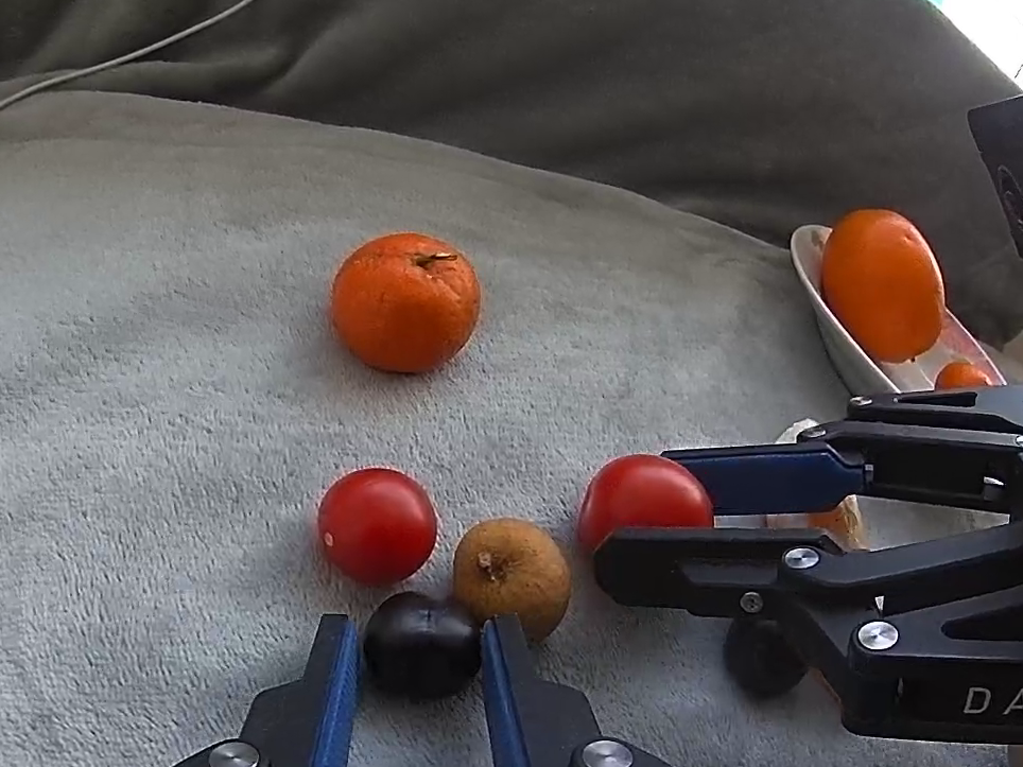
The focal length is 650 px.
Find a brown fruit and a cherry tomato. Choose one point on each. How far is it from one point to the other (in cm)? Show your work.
Brown fruit: at (506, 568), depth ≈ 13.3 cm
Cherry tomato: at (377, 524), depth ≈ 13.2 cm
Difference across the image ≈ 2.8 cm
Depth difference = 13.3 − 13.2 = 0.1 cm
Distance = √(difference across the image² + depth difference²) = √(2.8² + 0.1²) = 2.8 cm
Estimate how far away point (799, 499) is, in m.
0.150
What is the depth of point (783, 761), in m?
0.132
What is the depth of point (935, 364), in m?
0.287
